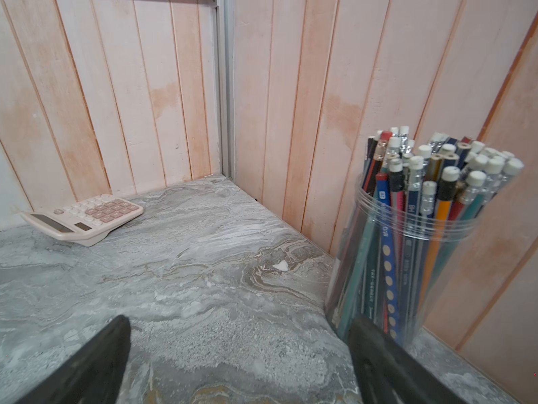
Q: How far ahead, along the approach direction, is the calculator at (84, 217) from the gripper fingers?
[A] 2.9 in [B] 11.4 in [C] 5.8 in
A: B
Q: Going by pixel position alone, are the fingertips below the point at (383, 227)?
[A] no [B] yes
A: B
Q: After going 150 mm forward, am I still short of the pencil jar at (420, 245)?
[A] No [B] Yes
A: A
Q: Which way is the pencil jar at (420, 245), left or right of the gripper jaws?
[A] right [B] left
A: A
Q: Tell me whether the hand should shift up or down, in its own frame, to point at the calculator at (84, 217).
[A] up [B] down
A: B
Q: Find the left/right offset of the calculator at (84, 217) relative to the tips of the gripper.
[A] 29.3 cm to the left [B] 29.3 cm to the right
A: A
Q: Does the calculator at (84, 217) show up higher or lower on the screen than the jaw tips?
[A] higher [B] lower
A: A
